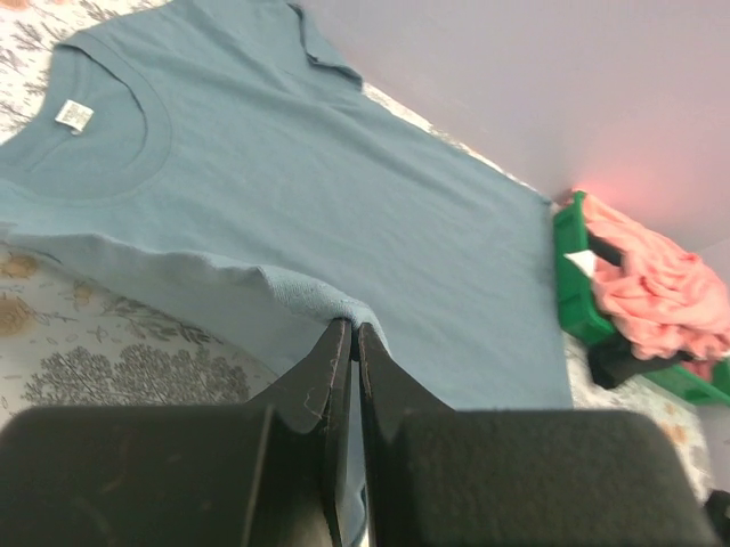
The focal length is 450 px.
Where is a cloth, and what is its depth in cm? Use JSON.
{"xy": [234, 190], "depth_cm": 44.7}
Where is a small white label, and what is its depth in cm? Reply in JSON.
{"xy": [74, 114], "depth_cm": 38.9}
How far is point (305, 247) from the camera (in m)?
0.464
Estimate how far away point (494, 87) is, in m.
0.642
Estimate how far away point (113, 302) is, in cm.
34.7
